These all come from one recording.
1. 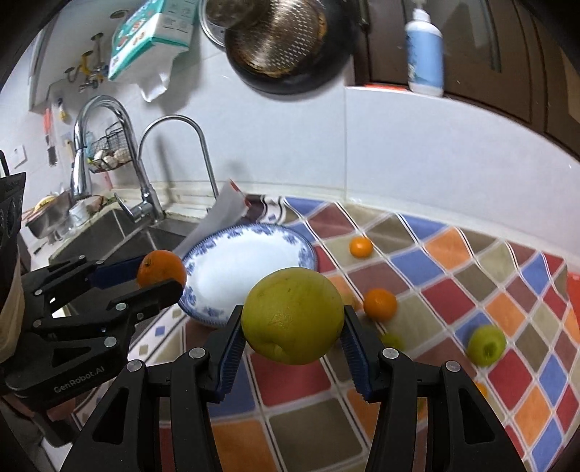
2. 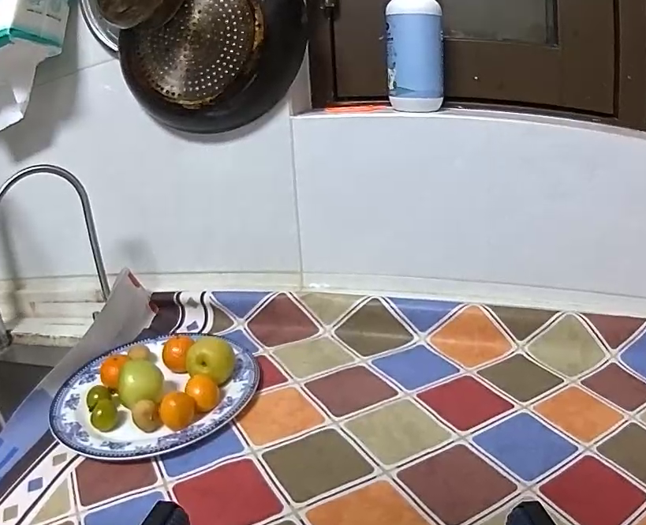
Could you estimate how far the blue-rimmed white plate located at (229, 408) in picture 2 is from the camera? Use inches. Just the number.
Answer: 16.2
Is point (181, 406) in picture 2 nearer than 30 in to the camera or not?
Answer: Yes.
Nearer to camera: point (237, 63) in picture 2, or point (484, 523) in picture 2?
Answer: point (484, 523) in picture 2
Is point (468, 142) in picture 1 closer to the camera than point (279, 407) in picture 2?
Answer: Yes.
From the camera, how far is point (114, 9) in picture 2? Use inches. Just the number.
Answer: 16.5
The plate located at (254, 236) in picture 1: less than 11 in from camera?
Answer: No.
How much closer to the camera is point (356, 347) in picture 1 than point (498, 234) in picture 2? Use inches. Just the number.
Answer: 17.0
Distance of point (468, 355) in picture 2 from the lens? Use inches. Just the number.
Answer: 19.5
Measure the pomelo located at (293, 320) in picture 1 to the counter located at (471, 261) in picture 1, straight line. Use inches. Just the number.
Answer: 14.5
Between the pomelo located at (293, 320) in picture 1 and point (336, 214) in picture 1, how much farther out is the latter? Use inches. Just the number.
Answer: 11.7
